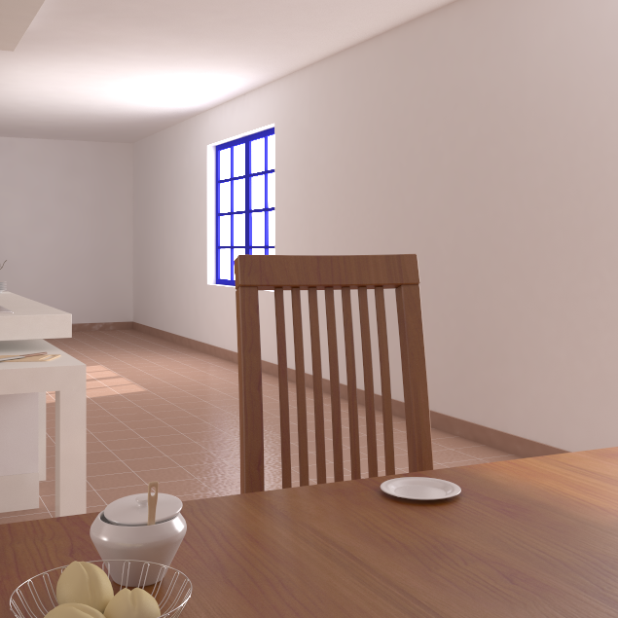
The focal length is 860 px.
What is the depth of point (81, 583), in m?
0.746
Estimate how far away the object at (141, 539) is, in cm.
87.0
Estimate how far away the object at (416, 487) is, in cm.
117.1
